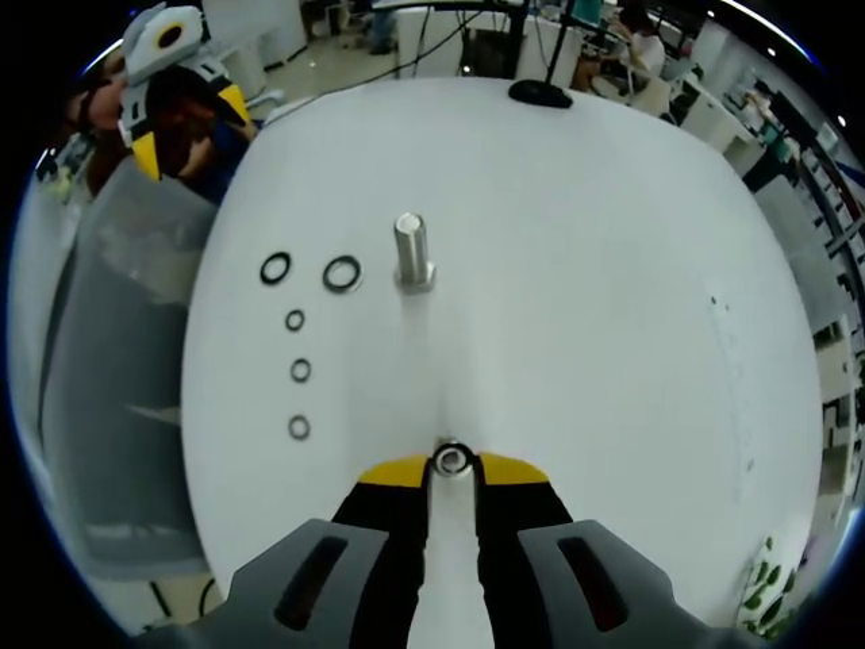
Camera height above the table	20 cm
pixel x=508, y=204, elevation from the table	0 cm
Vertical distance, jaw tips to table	6 cm
